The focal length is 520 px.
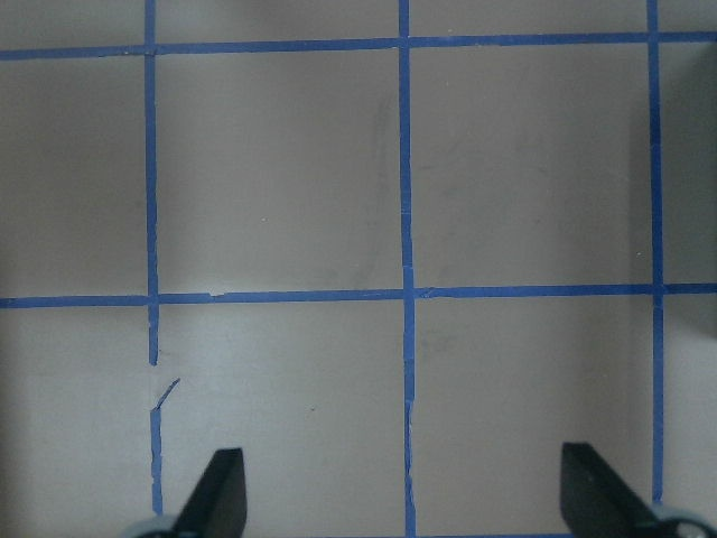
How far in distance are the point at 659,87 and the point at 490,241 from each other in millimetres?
217

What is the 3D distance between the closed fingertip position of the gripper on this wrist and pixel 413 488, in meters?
0.379

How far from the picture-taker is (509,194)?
496mm

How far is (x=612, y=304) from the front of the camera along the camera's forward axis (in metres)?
0.498

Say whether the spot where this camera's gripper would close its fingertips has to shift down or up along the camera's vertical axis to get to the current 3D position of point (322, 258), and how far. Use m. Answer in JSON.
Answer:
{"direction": "up", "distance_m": 0.067}

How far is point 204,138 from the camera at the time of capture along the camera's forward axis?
49.7 cm

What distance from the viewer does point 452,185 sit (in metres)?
0.497

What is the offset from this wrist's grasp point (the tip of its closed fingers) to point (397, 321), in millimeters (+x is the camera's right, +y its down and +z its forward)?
(20, -6, 340)

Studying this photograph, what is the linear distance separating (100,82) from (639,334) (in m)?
0.573

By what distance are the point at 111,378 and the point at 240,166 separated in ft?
0.792

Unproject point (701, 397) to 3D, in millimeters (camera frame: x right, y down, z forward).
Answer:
(326, 128, 498)

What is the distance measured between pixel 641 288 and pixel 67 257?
1.819 ft

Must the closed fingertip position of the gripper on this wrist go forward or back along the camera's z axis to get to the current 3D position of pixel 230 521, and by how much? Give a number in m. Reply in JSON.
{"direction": "back", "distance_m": 0.031}

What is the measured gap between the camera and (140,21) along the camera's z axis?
0.495 metres

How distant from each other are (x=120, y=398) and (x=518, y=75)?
0.494 metres

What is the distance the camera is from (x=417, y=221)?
498 mm

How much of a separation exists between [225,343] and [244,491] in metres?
0.371

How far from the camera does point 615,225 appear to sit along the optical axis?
0.496 metres

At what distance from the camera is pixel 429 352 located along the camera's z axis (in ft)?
1.641

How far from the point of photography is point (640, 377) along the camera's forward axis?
499mm

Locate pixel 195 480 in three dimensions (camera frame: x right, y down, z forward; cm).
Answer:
(-16.6, 21.0, 50.5)

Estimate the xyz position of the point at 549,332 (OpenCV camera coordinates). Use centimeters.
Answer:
(17.7, 6.4, 49.9)
